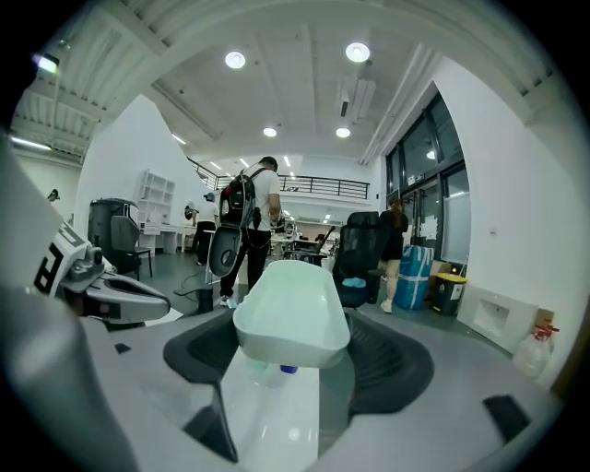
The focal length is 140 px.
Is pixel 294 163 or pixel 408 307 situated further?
pixel 294 163

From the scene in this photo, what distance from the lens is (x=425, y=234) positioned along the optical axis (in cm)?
246.2

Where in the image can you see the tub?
[290, 316]

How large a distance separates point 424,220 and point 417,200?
0.593 m

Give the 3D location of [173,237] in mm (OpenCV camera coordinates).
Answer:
(-2899, -81, 2682)

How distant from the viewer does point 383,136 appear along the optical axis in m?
3.526

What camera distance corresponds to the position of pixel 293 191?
5.533 meters

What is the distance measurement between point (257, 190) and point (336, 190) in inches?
193.93

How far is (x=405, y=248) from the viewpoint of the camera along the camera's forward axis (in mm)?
1638

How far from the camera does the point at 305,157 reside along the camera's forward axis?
5.392 meters

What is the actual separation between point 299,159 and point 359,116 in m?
2.986

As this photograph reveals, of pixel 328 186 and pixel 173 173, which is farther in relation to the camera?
pixel 328 186

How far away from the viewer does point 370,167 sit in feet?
16.597

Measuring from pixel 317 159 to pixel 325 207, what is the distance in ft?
7.005

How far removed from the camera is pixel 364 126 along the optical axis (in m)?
3.739

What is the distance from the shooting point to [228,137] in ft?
15.794

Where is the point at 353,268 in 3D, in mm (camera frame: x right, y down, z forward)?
(540, 262, 1231)

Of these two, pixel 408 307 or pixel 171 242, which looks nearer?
pixel 408 307
